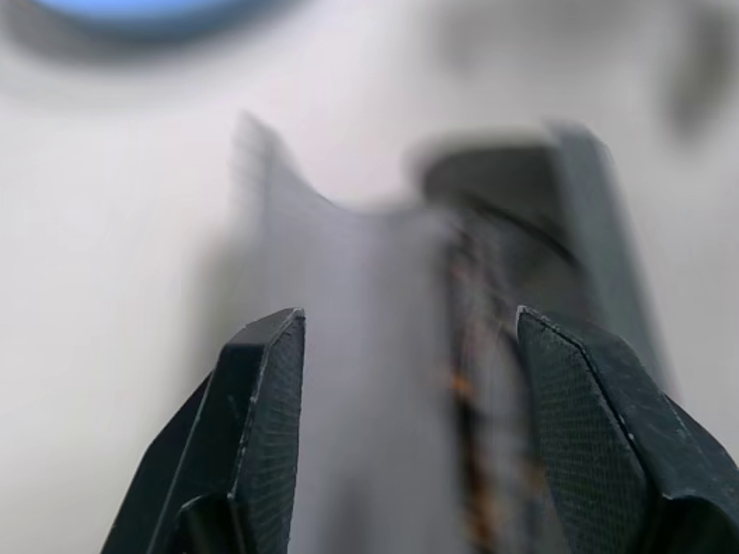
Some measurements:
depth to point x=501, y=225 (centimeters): 17.0
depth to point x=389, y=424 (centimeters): 15.7
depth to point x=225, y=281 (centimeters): 18.5
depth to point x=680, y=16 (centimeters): 21.1
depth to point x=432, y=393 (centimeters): 15.9
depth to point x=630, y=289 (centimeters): 13.3
